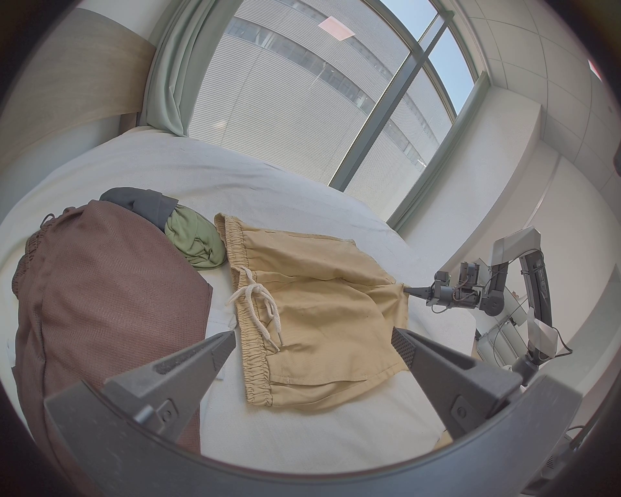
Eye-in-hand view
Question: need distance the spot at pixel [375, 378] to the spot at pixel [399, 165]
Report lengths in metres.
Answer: Somewhere around 1.915 metres.

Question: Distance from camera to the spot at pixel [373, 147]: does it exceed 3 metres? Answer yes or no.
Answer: No

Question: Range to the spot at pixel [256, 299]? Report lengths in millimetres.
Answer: Estimated at 226 millimetres.

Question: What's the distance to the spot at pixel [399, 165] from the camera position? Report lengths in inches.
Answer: It's roughly 60.6 inches from the lens.

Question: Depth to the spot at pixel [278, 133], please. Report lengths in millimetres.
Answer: It's about 1037 millimetres away.

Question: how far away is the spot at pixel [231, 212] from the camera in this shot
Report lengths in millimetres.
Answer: Estimated at 389 millimetres.

